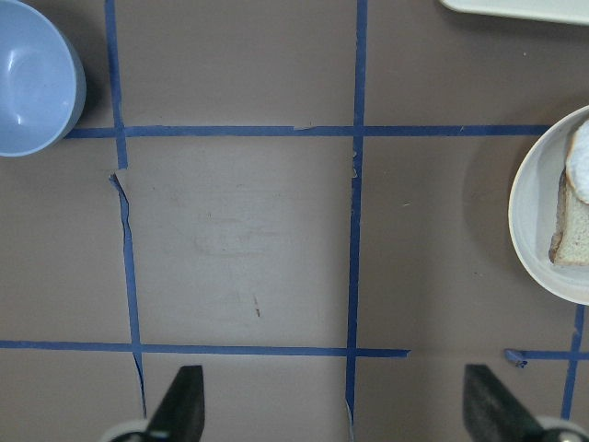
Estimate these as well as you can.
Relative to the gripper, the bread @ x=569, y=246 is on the right.
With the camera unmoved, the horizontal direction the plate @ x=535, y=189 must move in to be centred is left.
